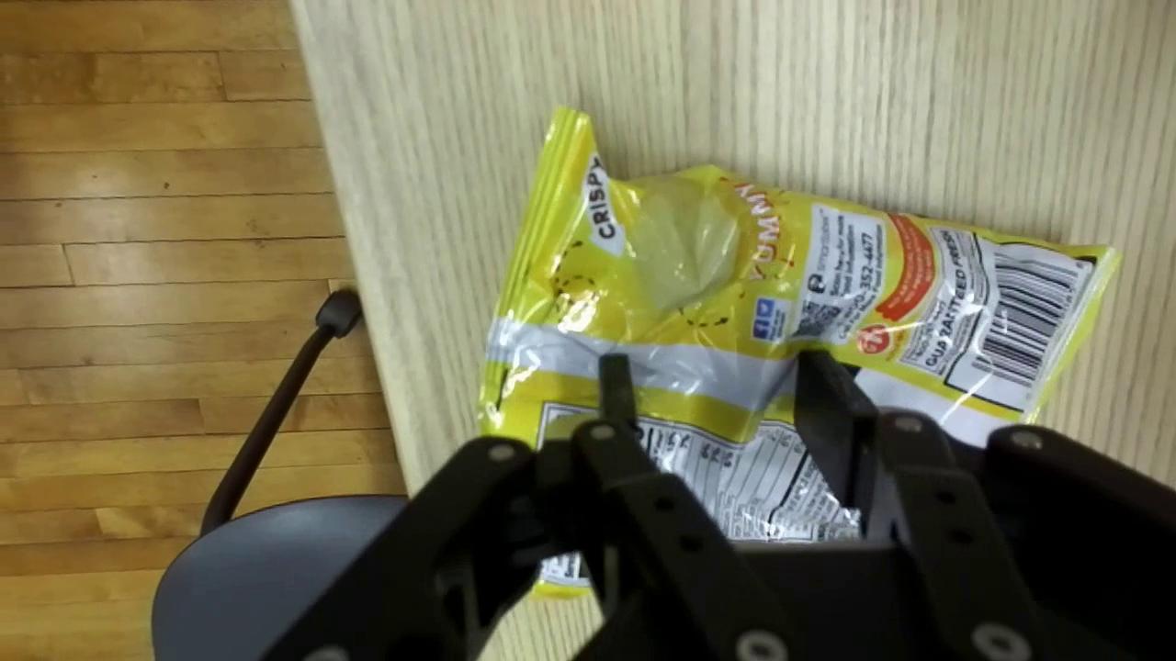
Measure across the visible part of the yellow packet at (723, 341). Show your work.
True size ≈ 14.0 cm
Edge pixels: (503, 285), (1032, 421)
Size in pixels = √((1032 − 503)² + (421 − 285)²) = 546 px
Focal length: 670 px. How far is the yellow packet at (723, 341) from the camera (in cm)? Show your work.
Distance = focal length × true size / size in pixels = 670 × 14.0 / 546 = 17.2 cm
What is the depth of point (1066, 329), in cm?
17.1
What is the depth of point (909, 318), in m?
0.166
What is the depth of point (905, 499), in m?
0.094
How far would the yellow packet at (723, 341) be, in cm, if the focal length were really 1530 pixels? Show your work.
Distance = focal length × true size / size in pixels = 1530 × 14.0 / 546 = 39.2 cm
